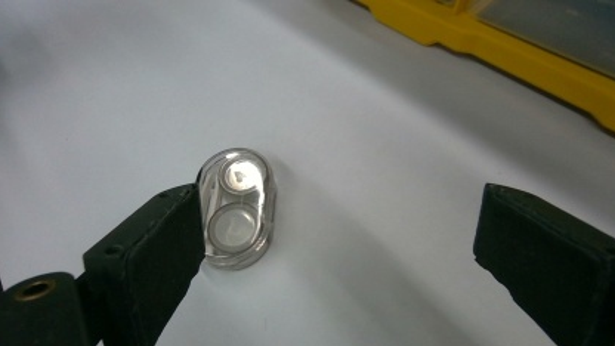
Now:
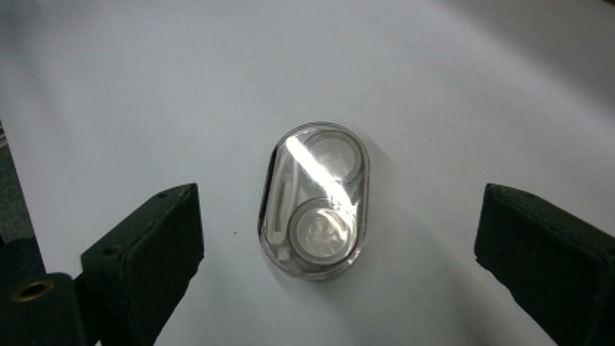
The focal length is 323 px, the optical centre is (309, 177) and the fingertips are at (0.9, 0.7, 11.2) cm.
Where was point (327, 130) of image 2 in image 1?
[241, 153]
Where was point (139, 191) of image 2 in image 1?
[93, 215]
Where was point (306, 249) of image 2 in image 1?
[222, 241]
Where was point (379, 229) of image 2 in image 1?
[286, 226]
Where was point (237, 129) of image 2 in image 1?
[174, 159]
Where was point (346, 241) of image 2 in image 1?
[253, 232]
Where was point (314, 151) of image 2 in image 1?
[229, 169]
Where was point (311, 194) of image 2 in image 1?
[227, 201]
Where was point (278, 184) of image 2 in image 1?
[204, 195]
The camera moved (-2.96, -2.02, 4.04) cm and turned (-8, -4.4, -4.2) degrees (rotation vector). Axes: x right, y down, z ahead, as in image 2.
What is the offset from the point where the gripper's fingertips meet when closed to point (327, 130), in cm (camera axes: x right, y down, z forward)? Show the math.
Match in image 1: (241, 153)
Lens distortion: small
Corrected for the turn = (241, 153) rotated by (8, 4.4, 4.2) degrees = (269, 103)
Parallax in x = 269 - 327 = -58 px
Pixels from centre = 269 - 309 = -40 px
Depth = (focal length * move right - pixels from centre * move ahead) / parallax = (323 * (-2.96) - (-40) * 4.04) / (-58) = (-956.08 - (-161.6)) / (-58) = -794.48 / (-58) = 13.7 cm
Right of the camera = (x - centre x) * depth / focal length = (327 - 309) * 13.7 / 323 = 0.8 cm
Down from the camera = (y - centre y) * depth / focal length = (130 - 177) * 13.7 / 323 = -2.0 cm
Offset = (right, down, depth) - fingertips = (0.8, -2.0, 13.7) - (0.9, 0.7, 11.2) = (-0.1, -2.7, 2.5) cm
Between the fingers? no
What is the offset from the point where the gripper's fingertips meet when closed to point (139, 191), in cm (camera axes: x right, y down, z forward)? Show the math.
Match in image 1: (93, 215)
Lens distortion: small
Corrected for the turn = (93, 215) rotated by (8, 4.4, 4.2) degrees = (127, 155)
Parallax in y = 155 - 191 = -36 px
Pixels from centre = 155 - 177 = -22 px
Depth = (focal length * move down - pixels from centre * move ahead) / parallax = (323 * (-2.02) - (-22) * 4.04) / (-36) = (-652.46 - (-88.88)) / (-36) = -563.58 / (-36) = 15.7 cm
Right of the camera = (x - centre x) * depth / focal length = (139 - 309) * 15.7 / 323 = -8.3 cm
Down from the camera = (y - centre y) * depth / focal length = (191 - 177) * 15.7 / 323 = 0.7 cm
Offset = (right, down, depth) - fingertips = (-8.3, 0.7, 15.7) - (0.9, 0.7, 11.2) = (-9.2, 0.0, 4.5) cm
Between the fingers? no
